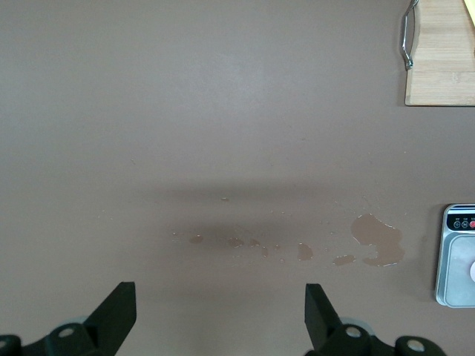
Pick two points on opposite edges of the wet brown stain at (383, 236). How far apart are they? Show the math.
Physical size ≈ 6.9 cm
Opposite edges: (365, 245), (399, 230)
Size in pixels = √((399 − 365)² + (245 − 230)²) = 37 px
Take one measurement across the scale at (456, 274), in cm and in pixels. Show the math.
Physical size ≈ 19.8 cm
Opposite edges: (455, 205), (455, 307)
Size in pixels = 307 − 205 = 102 px
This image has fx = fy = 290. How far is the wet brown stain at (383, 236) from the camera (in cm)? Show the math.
Distance from the camera = focal length × physical size / size in pixels = 290 × 6.9 / 37 = 54.1 cm
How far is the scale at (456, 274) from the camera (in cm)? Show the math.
Distance from the camera = focal length × physical size / size in pixels = 290 × 19.8 / 102 = 56.3 cm
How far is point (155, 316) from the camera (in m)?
0.58
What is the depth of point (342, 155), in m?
0.52
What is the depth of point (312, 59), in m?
0.49
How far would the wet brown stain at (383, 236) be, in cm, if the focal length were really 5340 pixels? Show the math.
Distance from the camera = focal length × physical size / size in pixels = 5340 × 6.9 / 37 = 995.8 cm
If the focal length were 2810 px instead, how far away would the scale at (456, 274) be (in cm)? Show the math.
Distance from the camera = focal length × physical size / size in pixels = 2810 × 19.8 / 102 = 545.5 cm
